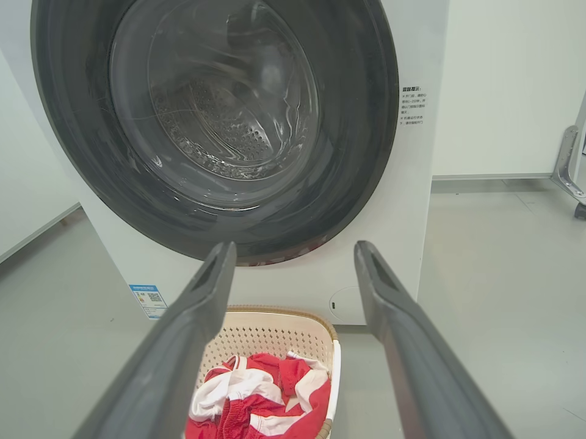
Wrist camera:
[request] At what distance from the camera does the surface at (126, 88) appear?
[reply] Its depth is about 463 mm.
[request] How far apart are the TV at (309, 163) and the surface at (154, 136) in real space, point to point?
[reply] I don't see any TV in this image.
